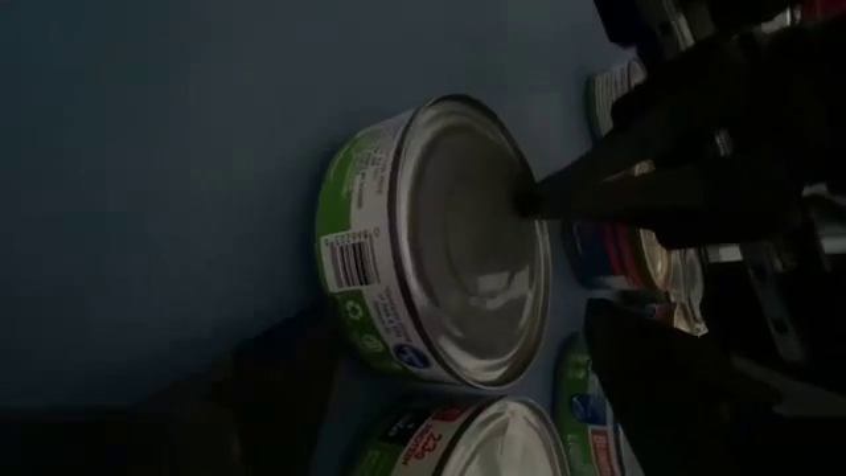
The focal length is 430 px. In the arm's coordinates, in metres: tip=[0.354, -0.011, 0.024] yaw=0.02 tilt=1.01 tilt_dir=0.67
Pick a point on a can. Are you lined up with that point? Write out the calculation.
Can: at (436, 266)
Where the gripper would land if lowered vertically: (450, 316)
Offset right in the image ≈ -0.005 m
Offset up in the image ≈ 0.013 m
Image right, in the arm's axes = (cos(yaw), sin(yaw)) = (cos(0.02), sin(0.02)) = (1.000, 0.020)
Image up, in the arm's axes = (-sin(yaw), cos(yaw)) = (-0.020, 1.000)
Move = offset right × image right + offset up × image up = -0.005 × (1.000, 0.020) + 0.013 × (-0.020, 1.000) = (-0.005, 0.013) m
New position = tip + move = (0.354, -0.011) + (-0.005, 0.013) = (0.349, 0.002) m
Distance to move = √((-0.005)² + 0.013²) = 0.014 m
Lined up (within 0.02 m)? 0.014 < 0.02, so yes
